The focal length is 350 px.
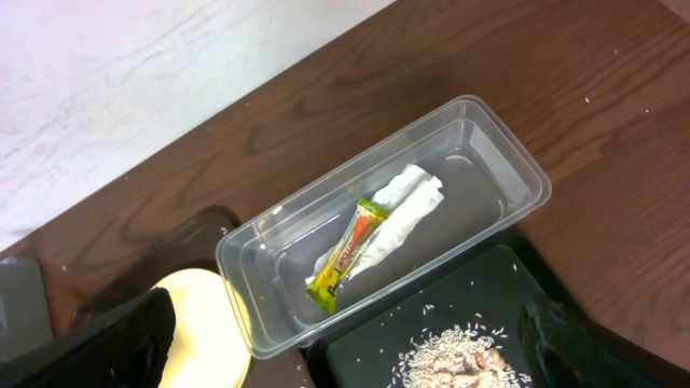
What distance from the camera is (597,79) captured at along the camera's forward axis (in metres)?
0.423

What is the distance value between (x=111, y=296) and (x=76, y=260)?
0.337ft

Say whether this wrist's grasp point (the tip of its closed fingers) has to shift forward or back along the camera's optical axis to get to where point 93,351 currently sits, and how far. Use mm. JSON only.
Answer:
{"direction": "back", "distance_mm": 28}

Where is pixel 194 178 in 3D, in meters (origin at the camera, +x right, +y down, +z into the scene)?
(-0.227, -0.021, 0.539)

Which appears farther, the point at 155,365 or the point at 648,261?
the point at 648,261

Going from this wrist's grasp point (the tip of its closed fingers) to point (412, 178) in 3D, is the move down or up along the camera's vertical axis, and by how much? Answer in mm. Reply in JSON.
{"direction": "up", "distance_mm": 52}

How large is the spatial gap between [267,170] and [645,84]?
1.587 ft

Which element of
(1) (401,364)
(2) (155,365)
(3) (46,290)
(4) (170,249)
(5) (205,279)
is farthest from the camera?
(3) (46,290)

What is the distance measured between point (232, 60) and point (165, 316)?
47.1 cm

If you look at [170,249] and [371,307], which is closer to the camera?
[371,307]

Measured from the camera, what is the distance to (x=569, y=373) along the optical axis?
0.078 m

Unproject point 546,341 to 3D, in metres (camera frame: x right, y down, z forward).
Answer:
(0.049, 0.036, 0.083)

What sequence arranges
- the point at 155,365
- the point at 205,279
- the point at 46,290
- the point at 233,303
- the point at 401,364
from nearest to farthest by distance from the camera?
the point at 155,365
the point at 233,303
the point at 401,364
the point at 205,279
the point at 46,290

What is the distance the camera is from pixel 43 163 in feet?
1.613

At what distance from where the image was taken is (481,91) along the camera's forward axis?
1.505 feet

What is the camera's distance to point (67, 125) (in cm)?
46.0

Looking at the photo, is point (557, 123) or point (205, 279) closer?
point (557, 123)

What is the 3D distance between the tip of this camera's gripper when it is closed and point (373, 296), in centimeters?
28.1

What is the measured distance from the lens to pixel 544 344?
0.084m

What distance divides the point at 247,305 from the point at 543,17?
521mm

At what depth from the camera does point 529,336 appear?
9.1cm

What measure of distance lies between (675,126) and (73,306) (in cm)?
83.0

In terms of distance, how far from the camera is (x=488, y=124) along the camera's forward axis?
13.64 inches

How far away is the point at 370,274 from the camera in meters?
0.419

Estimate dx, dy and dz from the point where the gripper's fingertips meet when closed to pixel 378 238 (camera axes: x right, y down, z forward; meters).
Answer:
(0.043, 0.019, 0.313)

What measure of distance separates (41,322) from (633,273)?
30.58 inches

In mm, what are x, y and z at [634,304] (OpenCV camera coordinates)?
(293, 113, 347)
